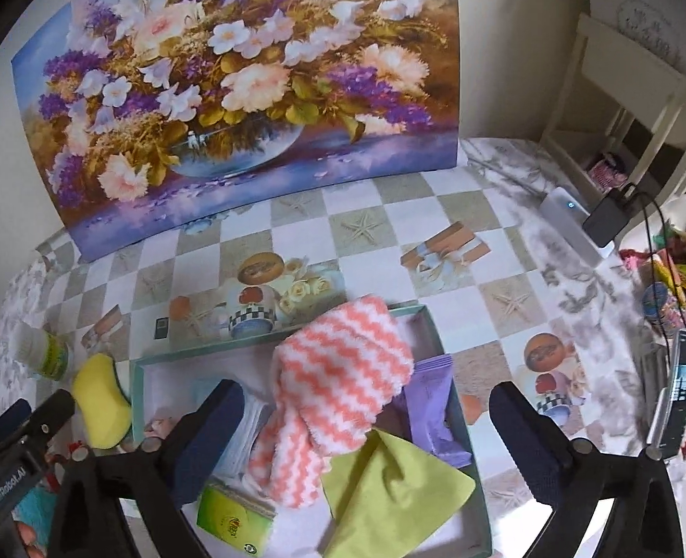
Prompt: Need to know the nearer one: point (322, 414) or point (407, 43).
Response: point (322, 414)

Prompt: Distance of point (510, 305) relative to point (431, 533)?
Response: 0.230 metres

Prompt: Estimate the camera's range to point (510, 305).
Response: 0.268 metres

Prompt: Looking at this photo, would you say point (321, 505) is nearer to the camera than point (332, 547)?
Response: no

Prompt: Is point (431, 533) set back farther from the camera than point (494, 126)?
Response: no

